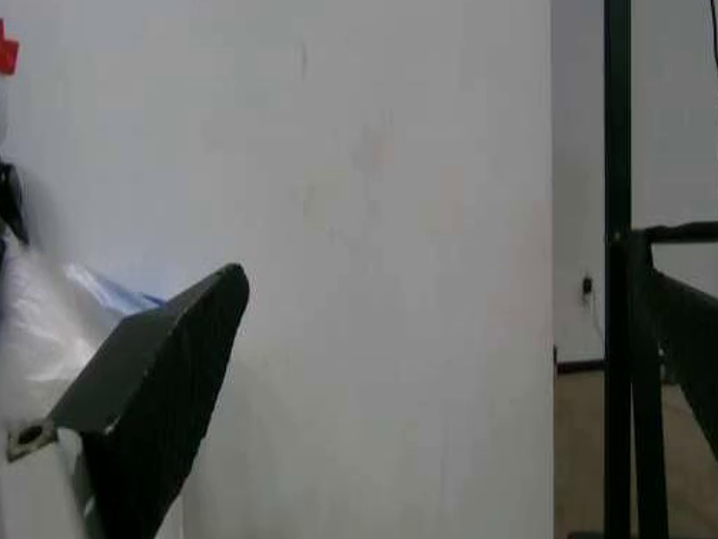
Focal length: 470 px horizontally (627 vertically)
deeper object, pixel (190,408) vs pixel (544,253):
pixel (544,253)
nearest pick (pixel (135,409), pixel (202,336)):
pixel (135,409)
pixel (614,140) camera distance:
0.80 m
